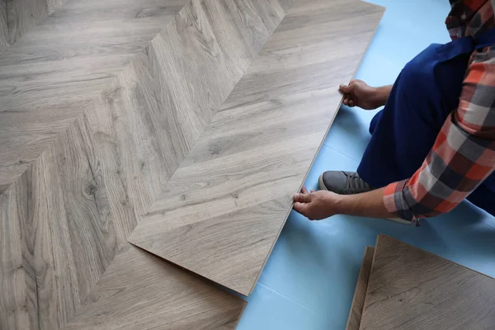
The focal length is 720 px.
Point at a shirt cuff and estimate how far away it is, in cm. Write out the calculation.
Pixel: (398, 202)
Opposite edges: (389, 184), (417, 226)
Apparent size = sqrt((417 - 389)^2 + (226 - 184)^2) = 50 px
True size ≈ 12.0 cm
Depth = focal length * true size / apparent size = 720 * 12.0 / 50 = 172.8 cm
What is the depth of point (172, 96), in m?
2.17
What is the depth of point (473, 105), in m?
1.55
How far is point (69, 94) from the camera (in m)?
2.12
